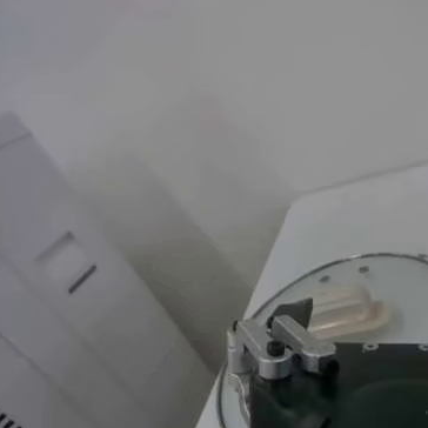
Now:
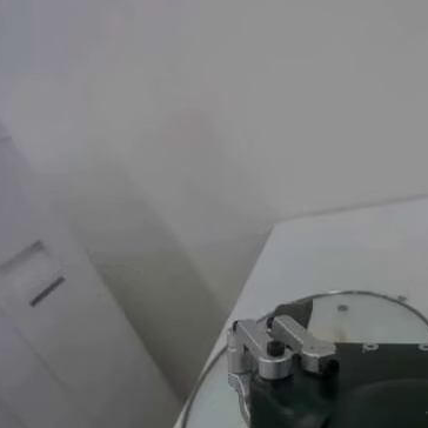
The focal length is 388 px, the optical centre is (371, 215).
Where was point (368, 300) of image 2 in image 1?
[390, 260]
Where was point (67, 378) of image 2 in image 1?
[109, 359]
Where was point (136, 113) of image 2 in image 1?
[146, 100]
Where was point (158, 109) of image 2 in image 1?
[166, 94]
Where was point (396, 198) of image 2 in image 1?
[411, 162]
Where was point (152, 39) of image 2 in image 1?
[153, 22]
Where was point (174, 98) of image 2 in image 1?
[181, 80]
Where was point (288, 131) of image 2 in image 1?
[296, 103]
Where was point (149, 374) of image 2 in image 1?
[186, 355]
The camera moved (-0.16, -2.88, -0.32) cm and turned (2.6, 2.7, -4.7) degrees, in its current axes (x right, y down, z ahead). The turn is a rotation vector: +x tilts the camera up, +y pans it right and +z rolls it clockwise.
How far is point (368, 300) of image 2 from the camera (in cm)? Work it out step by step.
Match in image 1: (390, 260)
Lens distortion: small
Without the rotation = (390, 260) rotated by (-2.6, -2.7, 4.7) degrees = (367, 279)
Parallax in y = 279 - 300 = -21 px
Pixels from centre = 279 - 215 = 64 px
Depth = (focal length * move down - pixels from centre * move ahead) / parallax = (388 * (-2.88) - 64 * (-0.32)) / (-21) = (-1117.44 - (-20.48)) / (-21) = -1096.96 / (-21) = 52.2 cm
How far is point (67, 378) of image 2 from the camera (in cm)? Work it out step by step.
Match in image 1: (109, 359)
Lens distortion: too large to triangulate
Depth ~ 63.6 cm
